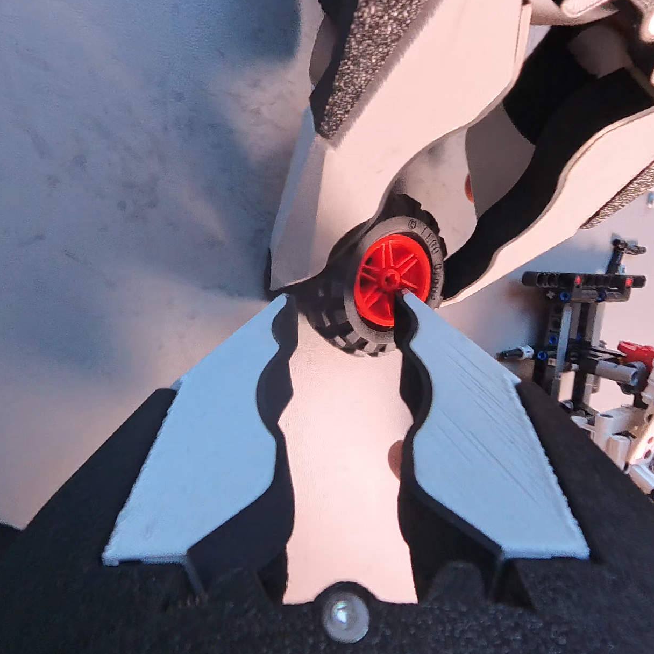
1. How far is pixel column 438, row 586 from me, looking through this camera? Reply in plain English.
Roughly 56 millimetres.
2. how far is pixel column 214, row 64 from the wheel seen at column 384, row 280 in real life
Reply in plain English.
About 80 millimetres, straight-line.
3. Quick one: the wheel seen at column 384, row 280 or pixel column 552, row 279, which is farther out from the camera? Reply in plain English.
Pixel column 552, row 279, by depth.
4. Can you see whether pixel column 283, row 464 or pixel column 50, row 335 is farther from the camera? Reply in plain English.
Pixel column 50, row 335 is the more distant one.
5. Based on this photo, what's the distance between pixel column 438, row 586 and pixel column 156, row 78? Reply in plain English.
Around 135 millimetres, point to point.
